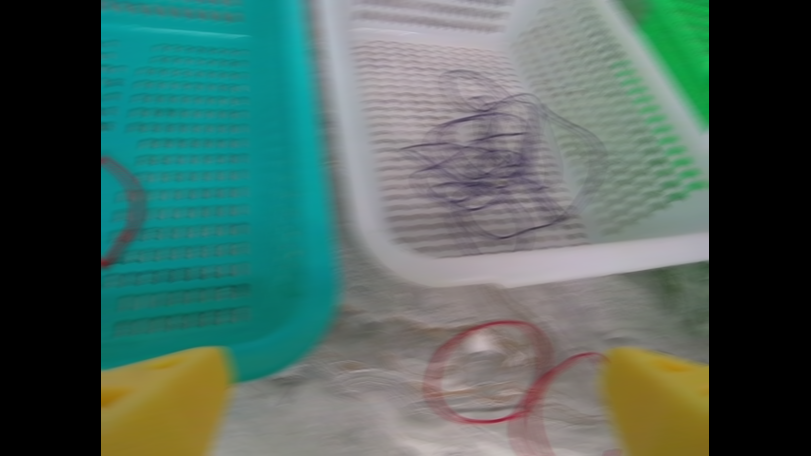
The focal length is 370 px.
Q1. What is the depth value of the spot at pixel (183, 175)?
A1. 26.5 cm

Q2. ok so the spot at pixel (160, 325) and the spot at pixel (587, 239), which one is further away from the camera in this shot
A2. the spot at pixel (587, 239)

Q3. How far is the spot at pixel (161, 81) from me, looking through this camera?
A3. 29.8 cm

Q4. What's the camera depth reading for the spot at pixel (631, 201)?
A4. 30.2 cm

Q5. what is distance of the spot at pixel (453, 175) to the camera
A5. 32.2 cm

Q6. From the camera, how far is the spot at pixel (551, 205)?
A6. 33.0 cm

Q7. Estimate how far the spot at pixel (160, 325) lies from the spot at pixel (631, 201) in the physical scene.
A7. 35.1 cm

